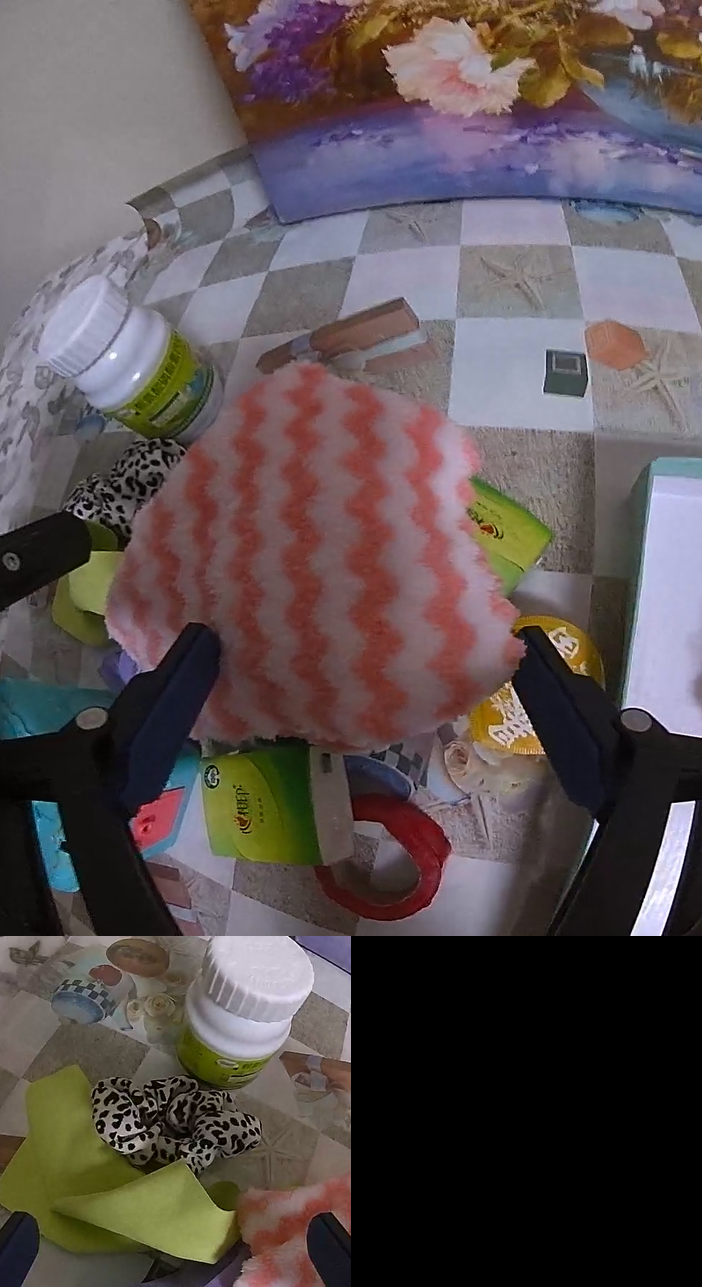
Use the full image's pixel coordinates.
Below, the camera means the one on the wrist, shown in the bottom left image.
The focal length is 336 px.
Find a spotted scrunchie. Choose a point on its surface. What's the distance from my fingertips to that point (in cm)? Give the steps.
Where the fingertips would meet: at (169, 1208), depth ≈ 13.1 cm
Spotted scrunchie: at (173, 1123), depth ≈ 18.2 cm
Forward = object depth - fingertip depth = 18.2 - 13.1 = 5.1 cm
Right of the fingertips ≈ 0.1 cm
Down from the fingertips ≈ -3.4 cm
Distance = √(forward² + right² + down²) = √(5.1² + 0.1² + (-3.4)²) = 6.1 cm
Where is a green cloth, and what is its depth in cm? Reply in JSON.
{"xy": [118, 1200], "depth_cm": 15.1}
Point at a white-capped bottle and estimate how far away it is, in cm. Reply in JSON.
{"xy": [244, 1014], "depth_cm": 13.6}
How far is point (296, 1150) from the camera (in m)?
0.21
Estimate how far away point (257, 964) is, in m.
0.13
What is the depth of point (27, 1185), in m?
0.18
